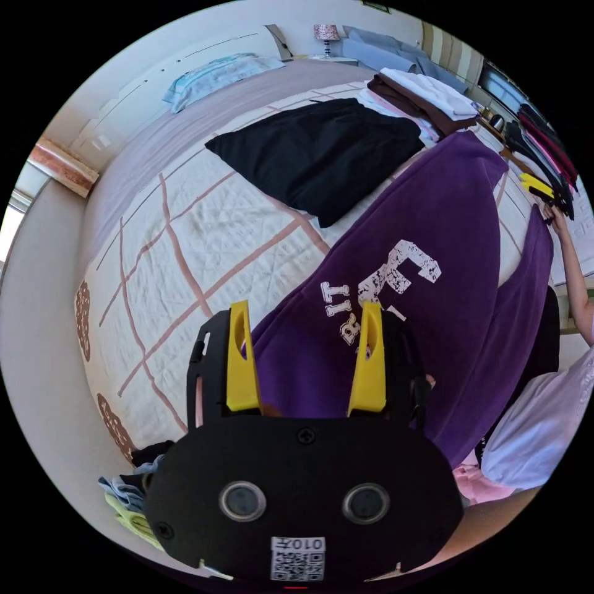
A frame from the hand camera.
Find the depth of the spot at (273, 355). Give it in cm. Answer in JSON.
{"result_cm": 16.7}

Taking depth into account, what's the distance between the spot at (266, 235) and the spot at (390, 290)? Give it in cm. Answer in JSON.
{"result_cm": 17.2}

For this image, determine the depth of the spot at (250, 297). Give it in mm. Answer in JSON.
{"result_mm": 217}

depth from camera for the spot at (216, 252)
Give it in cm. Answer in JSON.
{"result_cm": 23.5}

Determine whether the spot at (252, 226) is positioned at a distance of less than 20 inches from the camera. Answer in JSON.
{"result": true}

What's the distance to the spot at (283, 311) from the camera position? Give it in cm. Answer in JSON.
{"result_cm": 16.9}

